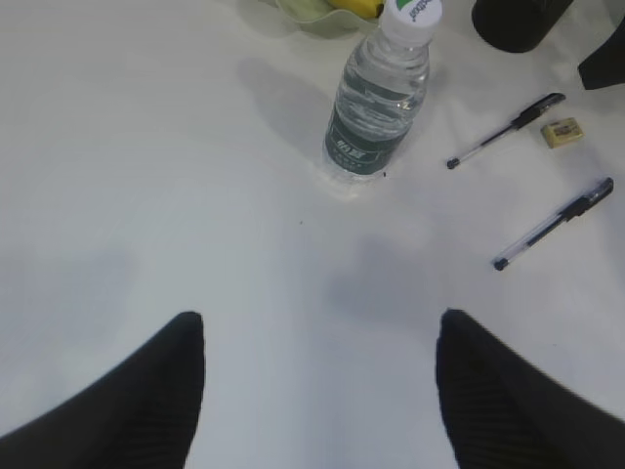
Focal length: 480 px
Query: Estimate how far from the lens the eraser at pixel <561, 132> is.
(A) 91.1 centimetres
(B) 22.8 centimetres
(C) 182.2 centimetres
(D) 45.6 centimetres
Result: (D)
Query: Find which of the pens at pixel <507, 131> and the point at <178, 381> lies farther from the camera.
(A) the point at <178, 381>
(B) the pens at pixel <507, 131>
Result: (B)
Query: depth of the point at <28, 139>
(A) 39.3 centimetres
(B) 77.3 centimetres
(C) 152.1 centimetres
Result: (A)
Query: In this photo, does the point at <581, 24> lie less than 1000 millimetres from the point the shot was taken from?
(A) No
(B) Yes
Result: (B)
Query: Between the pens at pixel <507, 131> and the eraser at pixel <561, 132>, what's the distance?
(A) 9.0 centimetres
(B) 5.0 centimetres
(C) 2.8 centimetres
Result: (B)
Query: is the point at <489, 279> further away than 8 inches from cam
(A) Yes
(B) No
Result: (A)
